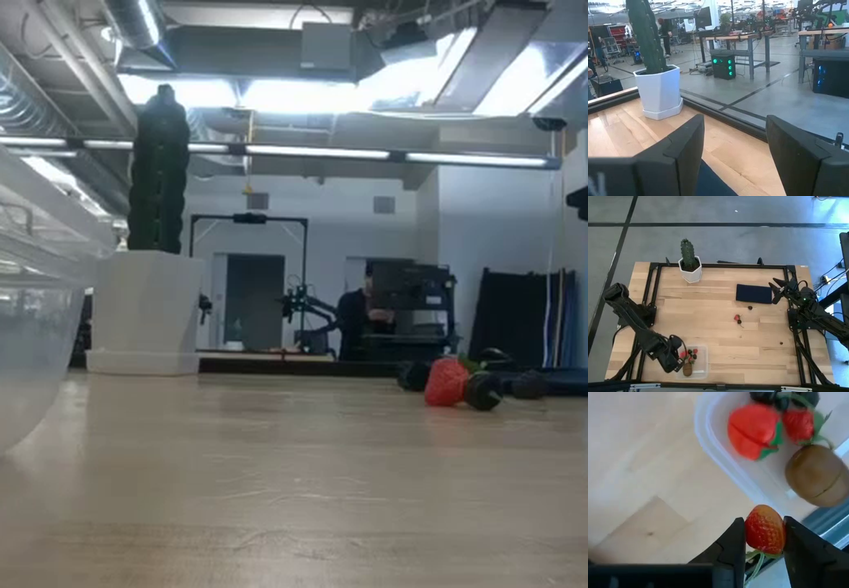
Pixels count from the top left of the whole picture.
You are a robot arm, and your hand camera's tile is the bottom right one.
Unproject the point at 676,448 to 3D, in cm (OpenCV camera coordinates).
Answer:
(-3.9, -3.9, 18.4)

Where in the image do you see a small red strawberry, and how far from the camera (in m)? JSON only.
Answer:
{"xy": [764, 528], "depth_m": 0.088}

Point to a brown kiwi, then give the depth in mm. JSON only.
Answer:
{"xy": [818, 474], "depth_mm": 158}

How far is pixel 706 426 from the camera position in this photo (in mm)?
178

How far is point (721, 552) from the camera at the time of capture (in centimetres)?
6.5

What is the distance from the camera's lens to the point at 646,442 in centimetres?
18.1

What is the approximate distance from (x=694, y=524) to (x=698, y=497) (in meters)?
0.034

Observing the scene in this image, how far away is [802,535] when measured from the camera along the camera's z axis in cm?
7.5

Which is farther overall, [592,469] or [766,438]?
[592,469]

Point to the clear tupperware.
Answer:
(727, 467)

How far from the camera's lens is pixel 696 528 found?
22.1 centimetres

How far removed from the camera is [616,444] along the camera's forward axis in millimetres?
180

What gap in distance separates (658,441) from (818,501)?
0.162 meters

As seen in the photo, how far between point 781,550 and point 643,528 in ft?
0.579

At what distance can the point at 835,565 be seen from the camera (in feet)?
0.172

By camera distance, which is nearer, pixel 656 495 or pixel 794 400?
pixel 794 400

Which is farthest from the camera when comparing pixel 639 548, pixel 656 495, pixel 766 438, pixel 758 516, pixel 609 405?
pixel 639 548

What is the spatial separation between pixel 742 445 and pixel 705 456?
0.150ft

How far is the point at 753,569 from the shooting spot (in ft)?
0.825

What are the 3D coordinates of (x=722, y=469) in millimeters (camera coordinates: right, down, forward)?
(5, -21, 195)
